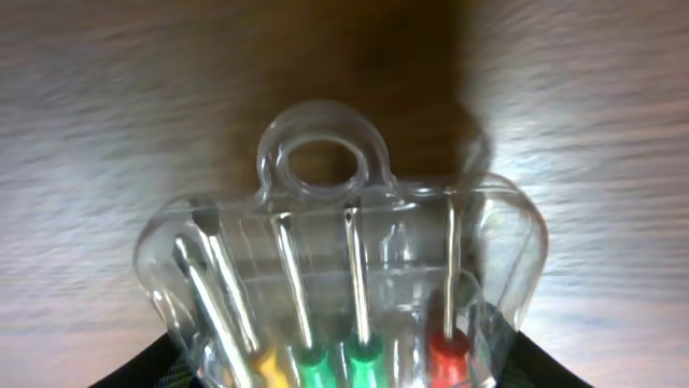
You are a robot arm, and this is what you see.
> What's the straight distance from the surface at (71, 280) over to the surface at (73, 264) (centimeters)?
0.9cm.
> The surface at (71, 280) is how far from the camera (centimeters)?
10.4cm.
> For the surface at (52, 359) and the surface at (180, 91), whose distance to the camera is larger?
The surface at (52, 359).
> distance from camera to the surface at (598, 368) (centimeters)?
11.6cm.
